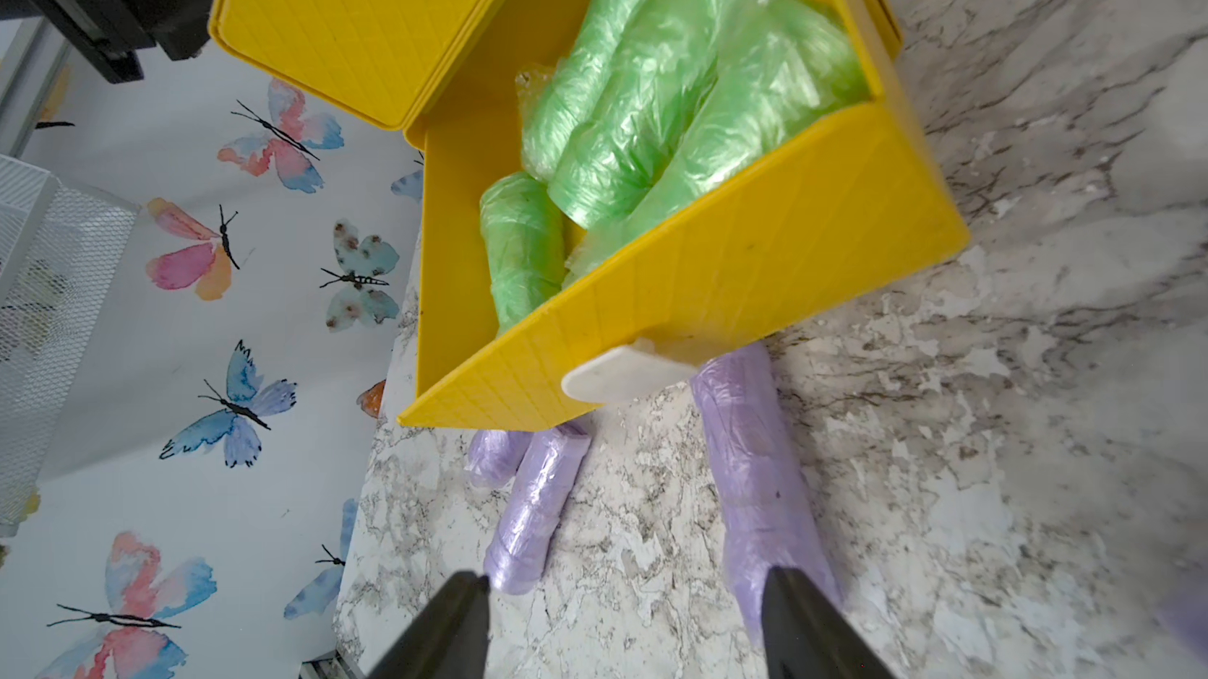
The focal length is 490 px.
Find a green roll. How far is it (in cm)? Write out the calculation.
Pixel: (519, 217)
Edges: (488, 256), (563, 243)
Apparent span = sqrt((563 - 488)**2 + (256 - 243)**2) = 76 px
Real span ~ 3.3 cm
Distance from the camera = focal length * real span / apparent span = 490 * 3.3 / 76 = 21.3 cm
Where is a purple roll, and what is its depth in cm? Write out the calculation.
Pixel: (765, 506)
Edges: (721, 505), (803, 480)
Apparent span = sqrt((803 - 721)**2 + (505 - 480)**2) = 86 px
Real span ~ 3.3 cm
Distance from the camera = focal length * real span / apparent span = 490 * 3.3 / 86 = 18.8 cm
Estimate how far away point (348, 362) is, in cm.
67.7
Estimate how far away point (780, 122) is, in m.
0.12
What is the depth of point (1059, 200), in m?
0.17
